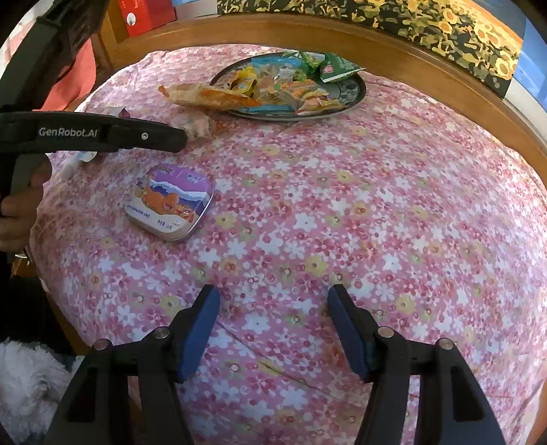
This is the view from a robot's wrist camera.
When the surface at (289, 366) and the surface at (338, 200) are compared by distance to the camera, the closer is the surface at (289, 366).
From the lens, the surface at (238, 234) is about 13.1 centimetres away.
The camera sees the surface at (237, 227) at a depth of 13.3 centimetres.
